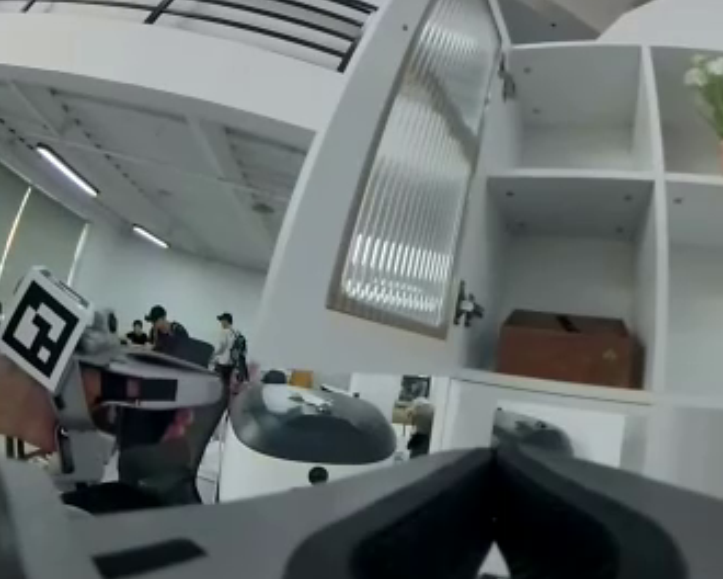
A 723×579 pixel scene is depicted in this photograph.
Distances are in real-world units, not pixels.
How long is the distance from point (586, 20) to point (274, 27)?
3.121 meters

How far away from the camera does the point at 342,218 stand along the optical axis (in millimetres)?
262

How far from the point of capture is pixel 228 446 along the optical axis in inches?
37.77

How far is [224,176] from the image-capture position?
118.31 inches

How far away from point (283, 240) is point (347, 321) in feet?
0.273

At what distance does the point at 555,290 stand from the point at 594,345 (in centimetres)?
23.0

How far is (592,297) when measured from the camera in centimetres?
52.0

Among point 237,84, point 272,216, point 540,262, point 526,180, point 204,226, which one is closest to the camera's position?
point 526,180

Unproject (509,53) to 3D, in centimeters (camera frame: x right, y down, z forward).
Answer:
(24.9, -46.8, 52.0)

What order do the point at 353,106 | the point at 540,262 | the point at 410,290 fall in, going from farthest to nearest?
the point at 540,262, the point at 410,290, the point at 353,106

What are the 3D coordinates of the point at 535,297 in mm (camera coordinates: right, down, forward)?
(337, 17, 590)

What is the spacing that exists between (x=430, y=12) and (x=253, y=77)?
6.335 feet

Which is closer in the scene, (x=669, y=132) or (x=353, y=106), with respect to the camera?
(x=353, y=106)

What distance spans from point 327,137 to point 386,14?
0.497 ft

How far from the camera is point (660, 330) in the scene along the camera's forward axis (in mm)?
279

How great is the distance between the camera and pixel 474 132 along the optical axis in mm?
439

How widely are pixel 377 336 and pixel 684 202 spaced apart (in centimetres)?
49.5

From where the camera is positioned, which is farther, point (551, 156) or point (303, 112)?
point (303, 112)

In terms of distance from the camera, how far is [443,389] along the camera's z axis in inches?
17.74

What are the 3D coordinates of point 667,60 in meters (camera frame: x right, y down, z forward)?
(0.518, -0.448, 0.357)

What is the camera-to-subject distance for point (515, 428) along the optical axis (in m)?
1.111

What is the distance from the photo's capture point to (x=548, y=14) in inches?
99.28

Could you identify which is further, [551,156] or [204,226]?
[204,226]
